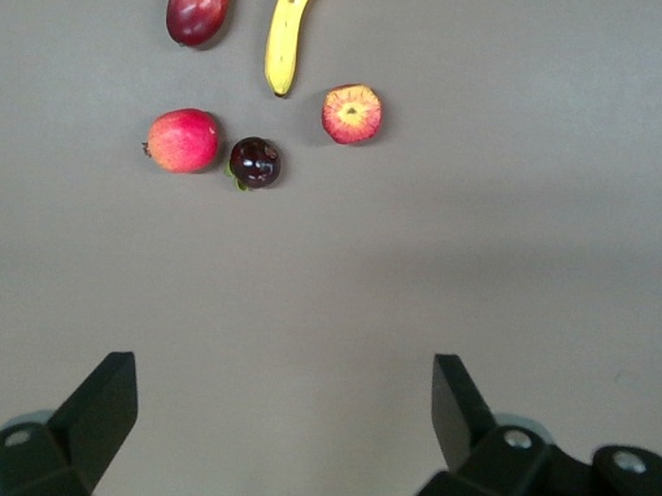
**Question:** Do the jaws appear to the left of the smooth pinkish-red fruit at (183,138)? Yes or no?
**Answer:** no

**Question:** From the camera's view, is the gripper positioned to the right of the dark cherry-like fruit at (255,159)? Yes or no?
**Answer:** yes

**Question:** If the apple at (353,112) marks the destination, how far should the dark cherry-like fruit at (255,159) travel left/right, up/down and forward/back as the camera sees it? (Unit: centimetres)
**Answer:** right: 11 / up: 5 / back: 3

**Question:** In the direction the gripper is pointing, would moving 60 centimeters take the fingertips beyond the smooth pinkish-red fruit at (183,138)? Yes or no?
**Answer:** yes

